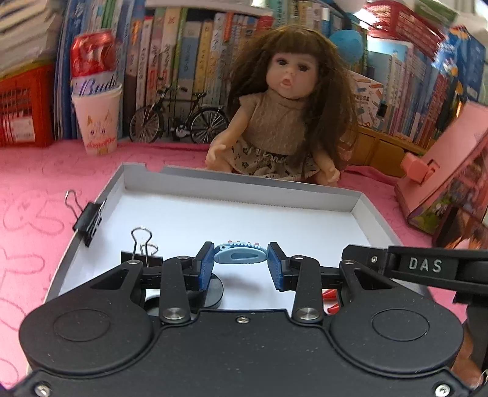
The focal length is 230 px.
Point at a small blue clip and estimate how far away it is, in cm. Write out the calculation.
Location: (240, 253)
Edge pixels: (240, 242), (240, 264)
Size in pixels = 264 - 242 = 22 px
Actual size ≈ 1.4 cm
Depth = focal length * actual size / size in pixels = 230 * 1.4 / 22 = 14.6 cm
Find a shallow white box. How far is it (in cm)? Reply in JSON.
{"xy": [305, 189], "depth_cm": 26.6}
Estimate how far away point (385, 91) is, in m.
0.370
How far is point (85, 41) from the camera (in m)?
0.190
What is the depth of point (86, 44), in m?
0.192
